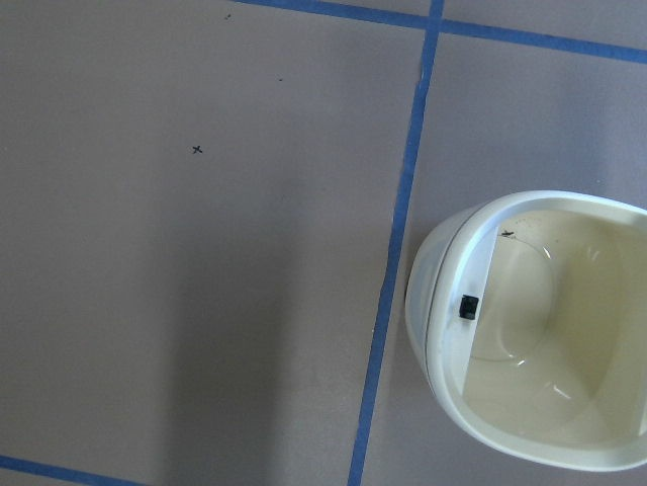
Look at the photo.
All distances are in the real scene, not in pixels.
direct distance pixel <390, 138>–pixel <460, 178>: 6.2 cm
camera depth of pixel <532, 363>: 35.4 cm
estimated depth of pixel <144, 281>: 37.1 cm
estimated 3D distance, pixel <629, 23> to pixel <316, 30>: 23.9 cm
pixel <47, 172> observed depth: 37.2 cm
